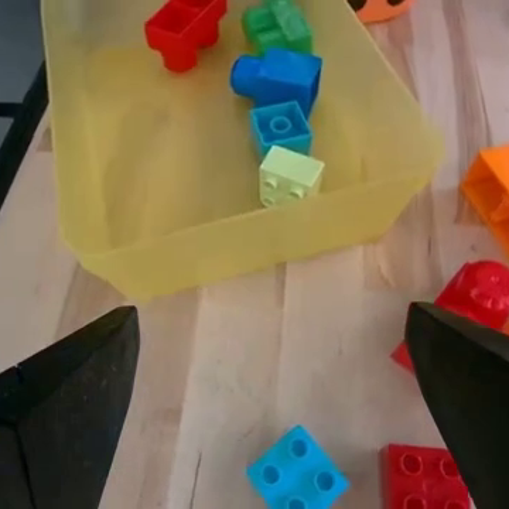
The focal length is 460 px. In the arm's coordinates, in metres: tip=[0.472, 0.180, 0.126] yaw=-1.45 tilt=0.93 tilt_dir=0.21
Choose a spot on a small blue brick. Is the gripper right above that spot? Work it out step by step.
Small blue brick: at (294, 472)
Going straight down, the gripper lands at: (293, 428)
Offset right in the picture ≈ 0.000 m
Offset up in the picture ≈ -0.018 m
Picture right, in the arm's axes = (cos(yaw), sin(yaw)) = (cos(-1.45), sin(-1.45)) = (0.121, -0.993)
Picture up, in the arm's axes = (-sin(yaw), cos(yaw)) = (0.993, 0.121)
Move = offset right × picture right + offset up × picture up = 0.000 × (0.121, -0.993) + (-0.018) × (0.993, 0.121) = (-0.018, -0.002) m
Goal = tip + move = (0.472, 0.180) + (-0.018, -0.002) = (0.454, 0.178) m
Distance to move = √((-0.018)² + (-0.002)²) = 0.018 m
Lined up (within 0.02 m)? 0.018 < 0.02, so yes
